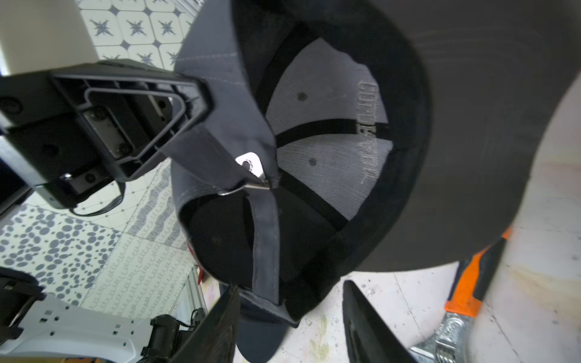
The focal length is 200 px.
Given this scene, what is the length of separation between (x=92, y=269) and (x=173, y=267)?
0.22m

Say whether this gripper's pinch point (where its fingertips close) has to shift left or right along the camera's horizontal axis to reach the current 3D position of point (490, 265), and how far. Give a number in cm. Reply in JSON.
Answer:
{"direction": "right", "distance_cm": 19.5}

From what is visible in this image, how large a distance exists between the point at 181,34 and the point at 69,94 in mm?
704

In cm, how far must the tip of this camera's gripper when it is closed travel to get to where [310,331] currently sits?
28.2

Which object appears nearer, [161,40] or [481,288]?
[481,288]

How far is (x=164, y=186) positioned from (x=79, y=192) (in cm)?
62.7

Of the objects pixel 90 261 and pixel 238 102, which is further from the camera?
pixel 90 261

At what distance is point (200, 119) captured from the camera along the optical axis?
0.11m

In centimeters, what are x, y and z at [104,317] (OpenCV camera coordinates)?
(-34.7, 24.7, 38.4)

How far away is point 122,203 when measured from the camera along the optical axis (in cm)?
62.4

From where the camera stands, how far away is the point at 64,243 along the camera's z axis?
1.871ft

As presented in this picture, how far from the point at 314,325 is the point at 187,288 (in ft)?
1.93

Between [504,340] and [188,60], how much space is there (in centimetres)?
31.6

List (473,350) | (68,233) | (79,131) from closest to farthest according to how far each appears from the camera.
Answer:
1. (79,131)
2. (473,350)
3. (68,233)

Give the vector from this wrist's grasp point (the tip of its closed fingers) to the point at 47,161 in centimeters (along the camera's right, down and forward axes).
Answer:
(-13.1, -5.9, 1.5)

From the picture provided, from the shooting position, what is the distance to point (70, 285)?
59.1 centimetres

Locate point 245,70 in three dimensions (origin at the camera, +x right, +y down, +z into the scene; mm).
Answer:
(-18, -42, 85)

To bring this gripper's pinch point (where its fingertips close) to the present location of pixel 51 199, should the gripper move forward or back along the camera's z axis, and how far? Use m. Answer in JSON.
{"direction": "forward", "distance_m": 0.020}

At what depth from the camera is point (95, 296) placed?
0.63m

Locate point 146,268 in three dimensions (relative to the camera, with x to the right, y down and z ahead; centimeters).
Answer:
(-48.1, 28.9, 68.8)

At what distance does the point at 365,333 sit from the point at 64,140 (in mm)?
175

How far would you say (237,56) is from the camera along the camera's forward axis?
81mm

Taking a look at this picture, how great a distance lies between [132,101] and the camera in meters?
0.13

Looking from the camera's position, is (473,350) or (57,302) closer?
(473,350)

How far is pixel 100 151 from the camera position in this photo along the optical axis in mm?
125

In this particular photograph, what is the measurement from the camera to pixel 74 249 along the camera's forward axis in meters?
0.58

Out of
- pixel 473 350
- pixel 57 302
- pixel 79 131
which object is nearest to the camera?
pixel 79 131
